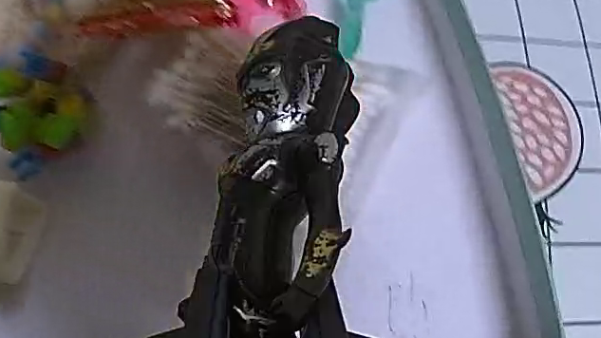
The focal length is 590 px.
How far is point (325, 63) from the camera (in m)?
0.14
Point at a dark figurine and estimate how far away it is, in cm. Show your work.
Location: (295, 76)
Edges: (217, 211), (349, 230)
Size in the image = √((349 − 217)² + (230 − 211)²) = 133 px
Actual size ≈ 3.0 cm
Depth = focal length × actual size ÷ size in the image = 590 × 3.0 ÷ 133 = 13.3 cm
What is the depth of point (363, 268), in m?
0.19
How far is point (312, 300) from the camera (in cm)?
11.2
